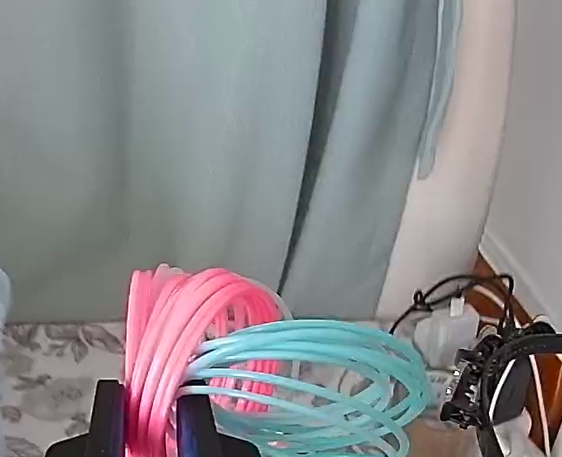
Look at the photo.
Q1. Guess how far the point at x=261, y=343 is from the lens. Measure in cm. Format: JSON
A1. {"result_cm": 12.3}

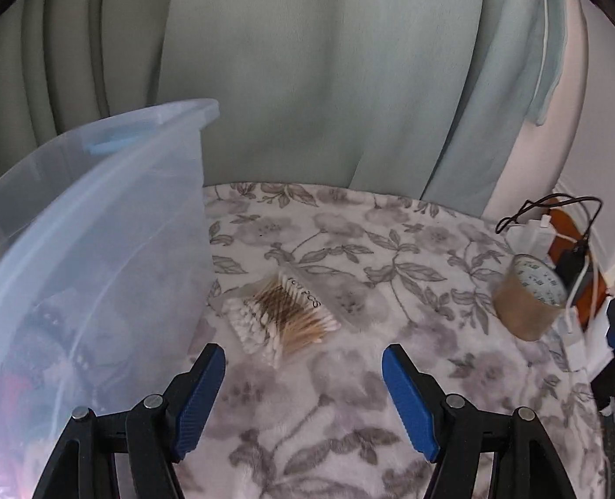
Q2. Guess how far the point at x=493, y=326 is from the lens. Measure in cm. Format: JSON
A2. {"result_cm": 22.0}

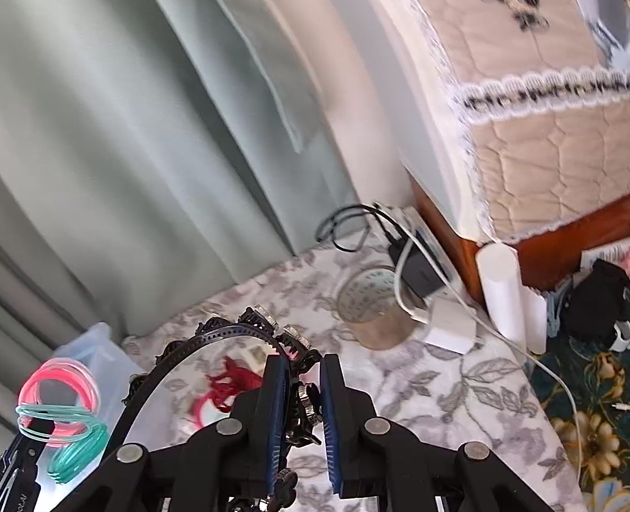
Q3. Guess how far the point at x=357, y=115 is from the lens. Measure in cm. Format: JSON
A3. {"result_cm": 43.1}

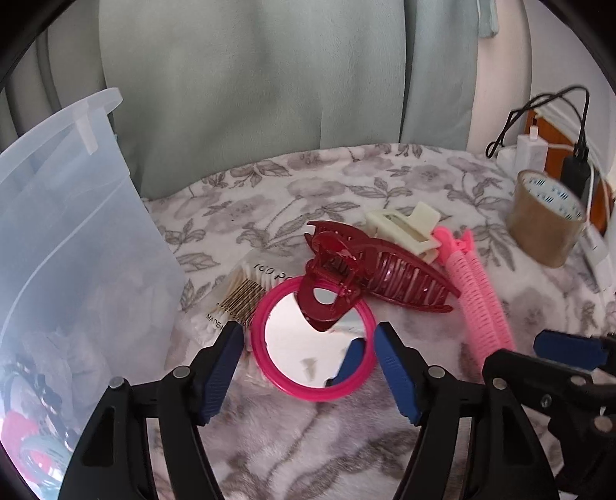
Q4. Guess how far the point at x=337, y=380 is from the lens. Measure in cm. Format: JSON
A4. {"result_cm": 11.0}

